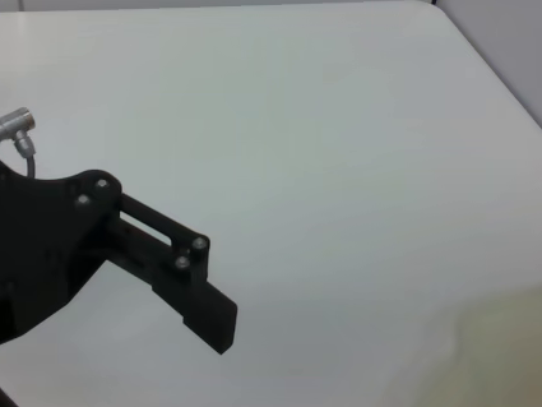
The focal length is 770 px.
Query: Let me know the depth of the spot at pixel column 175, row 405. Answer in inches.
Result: 16 inches
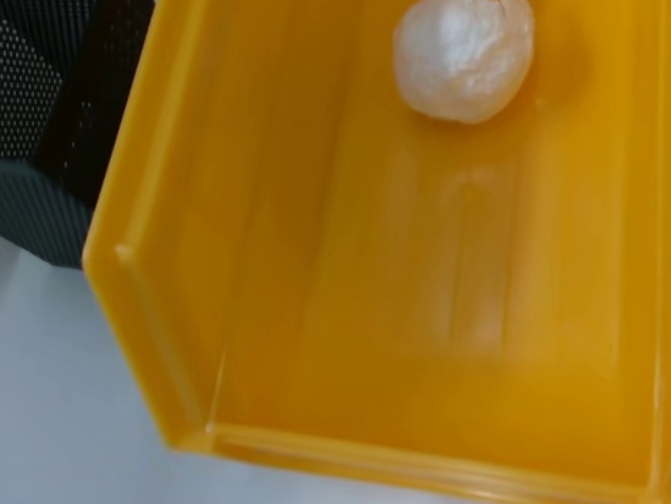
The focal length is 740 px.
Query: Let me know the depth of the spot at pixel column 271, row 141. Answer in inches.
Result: 9 inches
